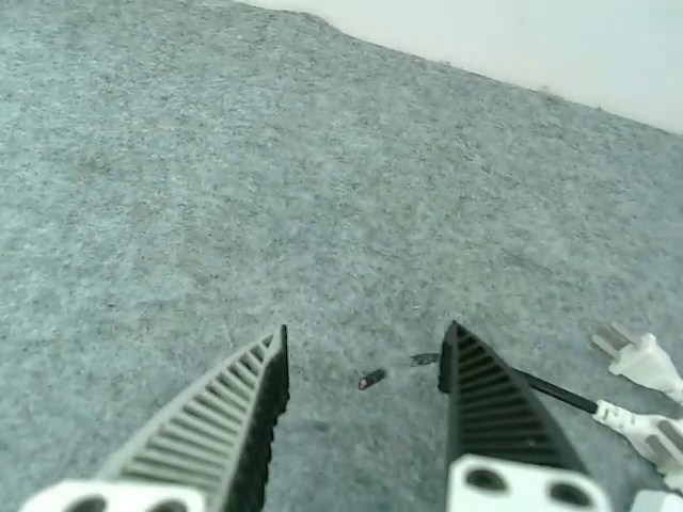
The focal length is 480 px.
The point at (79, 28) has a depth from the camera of 31.4cm.
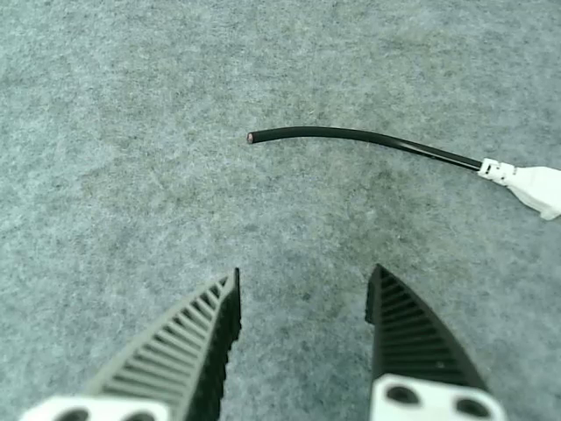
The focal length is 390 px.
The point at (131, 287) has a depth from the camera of 18.0cm.
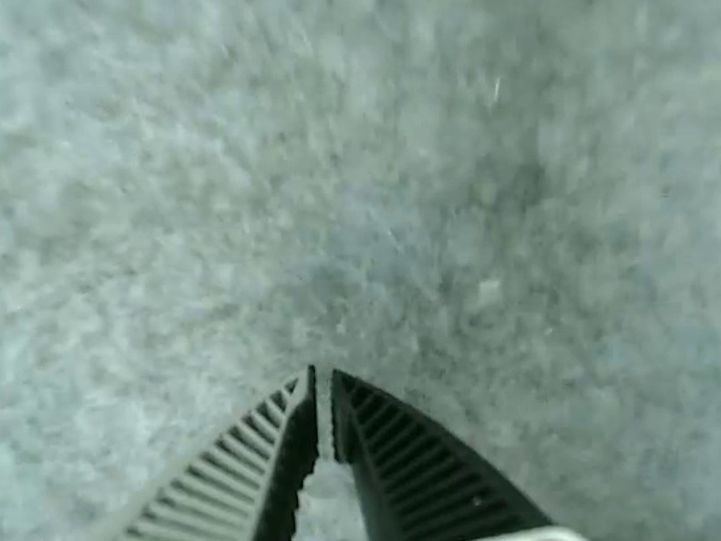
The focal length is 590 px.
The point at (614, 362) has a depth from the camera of 12.8cm.
